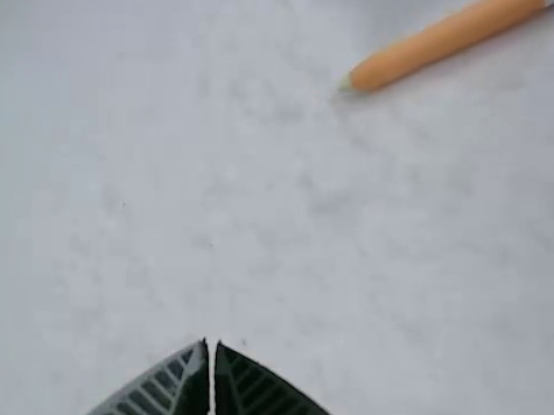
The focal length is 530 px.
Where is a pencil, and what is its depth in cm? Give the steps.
Location: (447, 29)
Endpoints: (465, 7), (482, 41)
Apparent size = √((482 - 465)² + (41 - 7)²) = 38 px
Actual size ≈ 1.2 cm
Distance from the camera = focal length × actual size / apparent size = 530 × 1.2 / 38 = 16.7 cm
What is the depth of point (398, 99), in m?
0.181
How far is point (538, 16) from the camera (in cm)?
16.4
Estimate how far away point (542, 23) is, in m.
0.162
